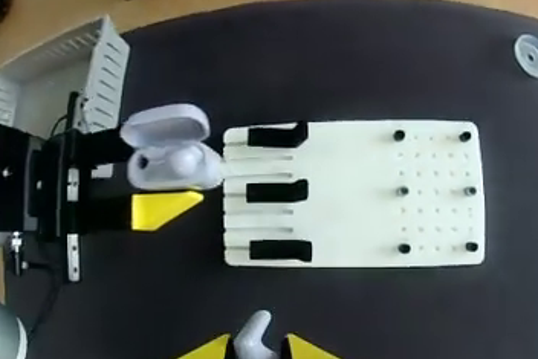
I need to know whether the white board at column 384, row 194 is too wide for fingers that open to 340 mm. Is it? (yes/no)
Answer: No
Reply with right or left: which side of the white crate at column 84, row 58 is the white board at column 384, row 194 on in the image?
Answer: Right
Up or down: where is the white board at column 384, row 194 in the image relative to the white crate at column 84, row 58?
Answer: Down
